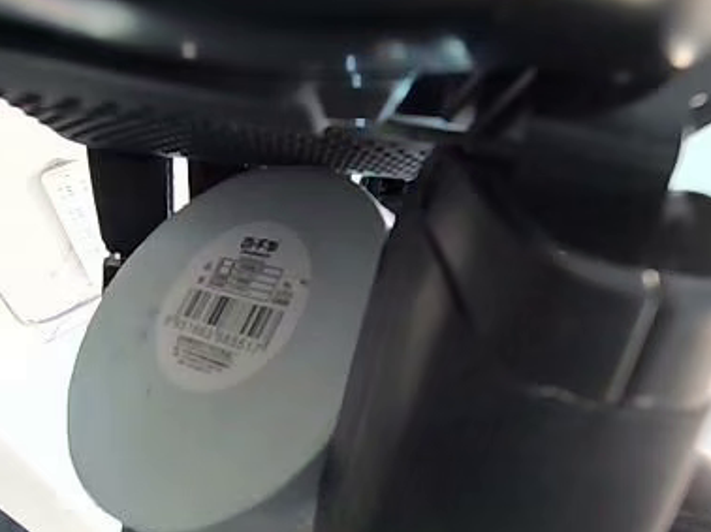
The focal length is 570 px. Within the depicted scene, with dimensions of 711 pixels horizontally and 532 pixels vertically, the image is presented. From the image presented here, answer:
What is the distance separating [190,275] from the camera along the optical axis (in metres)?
0.102

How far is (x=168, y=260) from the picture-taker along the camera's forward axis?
0.107m

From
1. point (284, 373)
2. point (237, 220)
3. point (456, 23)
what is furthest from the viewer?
point (237, 220)

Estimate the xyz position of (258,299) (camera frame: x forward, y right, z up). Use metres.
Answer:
(0.092, -0.016, -0.006)

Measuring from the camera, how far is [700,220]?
2.24 inches

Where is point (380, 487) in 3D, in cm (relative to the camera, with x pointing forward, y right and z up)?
(6.0, 0.3, -2.4)

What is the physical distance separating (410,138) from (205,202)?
0.054 metres

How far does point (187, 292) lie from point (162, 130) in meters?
0.029

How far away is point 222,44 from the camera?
52 millimetres

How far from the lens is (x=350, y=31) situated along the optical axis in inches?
1.96

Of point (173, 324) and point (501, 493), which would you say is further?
point (173, 324)

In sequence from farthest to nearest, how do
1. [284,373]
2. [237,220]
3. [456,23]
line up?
1. [237,220]
2. [284,373]
3. [456,23]

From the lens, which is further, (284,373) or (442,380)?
(284,373)

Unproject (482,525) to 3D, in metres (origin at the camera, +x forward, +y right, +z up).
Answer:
(0.055, 0.013, -0.026)

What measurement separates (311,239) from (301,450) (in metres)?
0.035

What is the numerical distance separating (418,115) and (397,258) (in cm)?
1.5

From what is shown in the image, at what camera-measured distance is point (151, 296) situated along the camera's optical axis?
10.5 cm

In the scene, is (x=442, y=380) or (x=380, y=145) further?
(x=380, y=145)

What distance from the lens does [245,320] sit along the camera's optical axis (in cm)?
9.1

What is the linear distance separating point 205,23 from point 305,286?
0.046 metres

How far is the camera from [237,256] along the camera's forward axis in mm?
98

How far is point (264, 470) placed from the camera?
0.075 meters
